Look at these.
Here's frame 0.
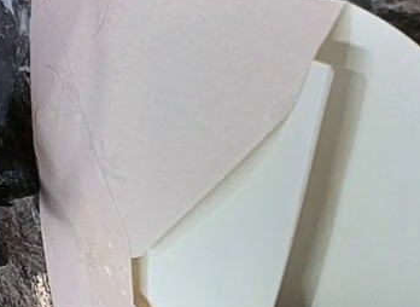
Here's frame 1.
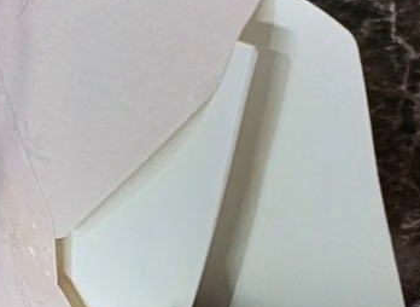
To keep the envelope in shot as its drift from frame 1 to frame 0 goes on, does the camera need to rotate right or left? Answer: right
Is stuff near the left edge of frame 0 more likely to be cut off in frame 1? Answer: yes
